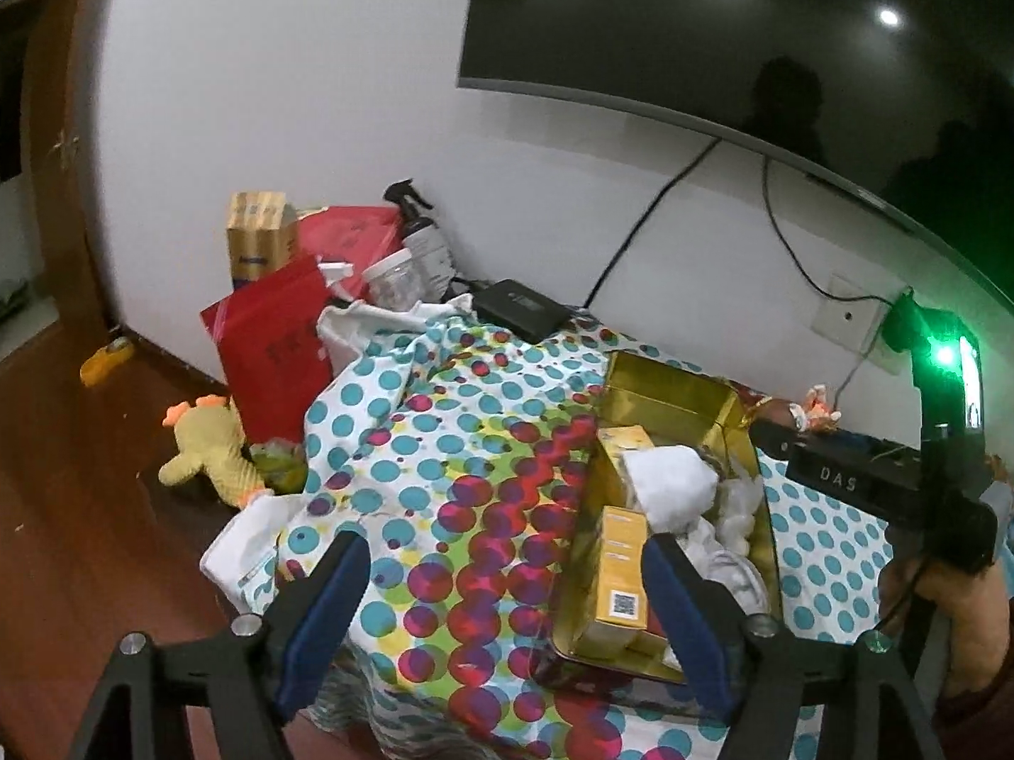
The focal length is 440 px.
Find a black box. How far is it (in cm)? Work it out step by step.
Pixel: (519, 310)
Edges: (479, 290), (560, 330)
Size in the image = sqrt((560 - 479)^2 + (330 - 290)^2) = 90 px
Physical size ≈ 12.0 cm
Depth = focal length * physical size / size in the image = 440 * 12.0 / 90 = 58.7 cm
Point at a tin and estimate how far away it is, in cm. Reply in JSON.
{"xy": [668, 395], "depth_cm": 45.9}
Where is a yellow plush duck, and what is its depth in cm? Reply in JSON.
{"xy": [207, 459], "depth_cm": 43.1}
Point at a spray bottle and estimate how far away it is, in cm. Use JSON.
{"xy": [420, 239], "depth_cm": 55.3}
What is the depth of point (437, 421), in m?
0.398
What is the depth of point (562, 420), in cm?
42.8
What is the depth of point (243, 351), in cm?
34.9
